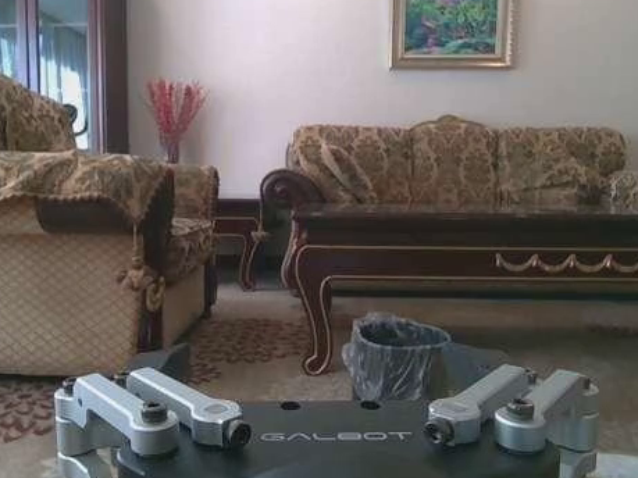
<question>Distance of the table at (510, 254) from camera < 70 centimeters? True or false?</question>
<answer>False</answer>
<question>Distance of the bin at (394, 357) from camera < 50 centimeters? True or false?</question>
<answer>False</answer>
<question>Distance of the point at (232, 27) from camera < 300 centimeters? True or false?</question>
<answer>False</answer>
<question>Distance of the point at (634, 143) from camera < 200 centimeters? True or false?</question>
<answer>False</answer>
<question>Distance of the point at (177, 156) from camera < 810 centimeters? True or false?</question>
<answer>True</answer>
<question>Distance of the point at (120, 275) from camera < 310 centimeters? True or false?</question>
<answer>True</answer>
<question>Need the farther of the point at (457, 193) and the point at (492, 303) from the camera. Answer in a sentence.</question>
<answer>My answer is the point at (457, 193).</answer>
